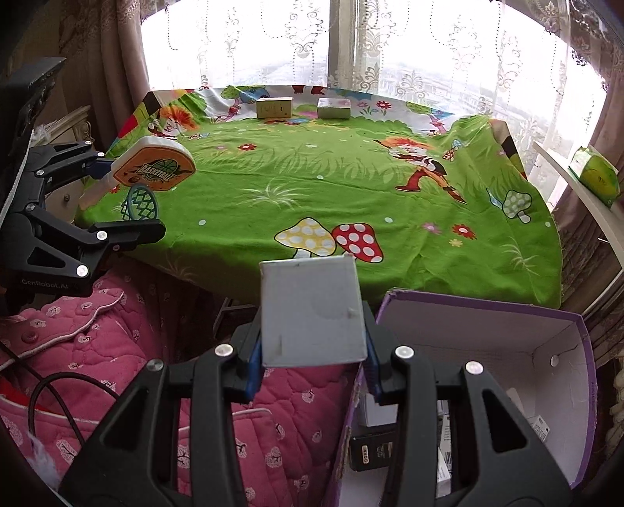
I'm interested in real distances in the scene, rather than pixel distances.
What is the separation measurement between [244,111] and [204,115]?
124mm

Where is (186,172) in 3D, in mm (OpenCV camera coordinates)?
(-94, -59, 155)

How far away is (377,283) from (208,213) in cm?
21.9

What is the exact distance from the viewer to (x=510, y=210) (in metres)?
0.284

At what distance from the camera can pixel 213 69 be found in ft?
1.989

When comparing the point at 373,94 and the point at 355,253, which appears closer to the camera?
the point at 355,253

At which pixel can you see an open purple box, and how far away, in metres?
(468, 306), 0.193 metres

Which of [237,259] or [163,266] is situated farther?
[163,266]

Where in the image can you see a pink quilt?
(116, 351)

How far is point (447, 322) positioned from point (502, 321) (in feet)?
0.232

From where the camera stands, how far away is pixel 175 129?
500 millimetres

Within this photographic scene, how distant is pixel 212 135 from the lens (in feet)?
1.599

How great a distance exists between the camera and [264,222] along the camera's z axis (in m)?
0.274

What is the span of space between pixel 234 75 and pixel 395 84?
530 mm

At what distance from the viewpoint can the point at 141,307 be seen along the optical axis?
27.2 cm

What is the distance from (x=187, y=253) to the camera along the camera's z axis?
24.6 centimetres

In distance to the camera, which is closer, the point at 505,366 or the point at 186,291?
the point at 505,366

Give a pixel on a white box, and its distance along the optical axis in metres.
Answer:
(312, 313), 0.090 metres

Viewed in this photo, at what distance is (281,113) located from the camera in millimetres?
561

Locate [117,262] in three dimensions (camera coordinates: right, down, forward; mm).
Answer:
(-330, 20, 310)
